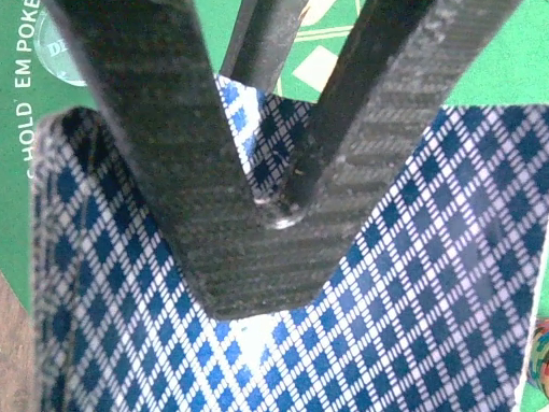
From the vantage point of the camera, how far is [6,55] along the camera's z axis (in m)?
0.282

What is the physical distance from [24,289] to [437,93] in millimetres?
301

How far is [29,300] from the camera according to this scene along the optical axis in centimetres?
27.5

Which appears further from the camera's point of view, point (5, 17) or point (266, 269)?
point (5, 17)

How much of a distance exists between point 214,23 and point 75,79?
96mm

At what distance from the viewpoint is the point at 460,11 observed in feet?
0.128

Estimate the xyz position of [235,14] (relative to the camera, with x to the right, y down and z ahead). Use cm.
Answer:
(-2.5, -12.2, 26.8)

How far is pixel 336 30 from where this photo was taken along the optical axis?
262 mm

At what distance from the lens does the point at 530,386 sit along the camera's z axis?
24.4 centimetres

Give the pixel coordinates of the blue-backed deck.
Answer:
(419, 300)

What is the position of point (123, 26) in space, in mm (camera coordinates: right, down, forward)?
(-11, -13, 31)

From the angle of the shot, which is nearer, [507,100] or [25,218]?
[507,100]

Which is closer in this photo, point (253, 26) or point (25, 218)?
point (253, 26)

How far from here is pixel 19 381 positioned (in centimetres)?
27.5

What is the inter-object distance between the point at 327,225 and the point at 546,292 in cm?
25.7

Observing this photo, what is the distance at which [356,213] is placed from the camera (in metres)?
0.050

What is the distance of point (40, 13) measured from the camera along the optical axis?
280 millimetres
